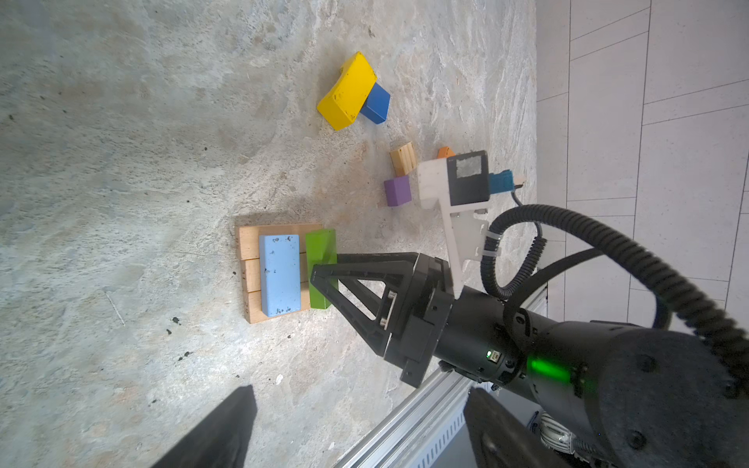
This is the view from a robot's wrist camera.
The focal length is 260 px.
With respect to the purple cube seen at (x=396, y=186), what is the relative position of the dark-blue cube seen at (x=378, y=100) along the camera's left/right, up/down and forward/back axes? 0.023 m to the left / 0.081 m up / 0.027 m back
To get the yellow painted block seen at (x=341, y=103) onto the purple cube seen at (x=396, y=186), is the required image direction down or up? Down
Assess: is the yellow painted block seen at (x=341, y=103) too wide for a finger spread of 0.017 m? Yep
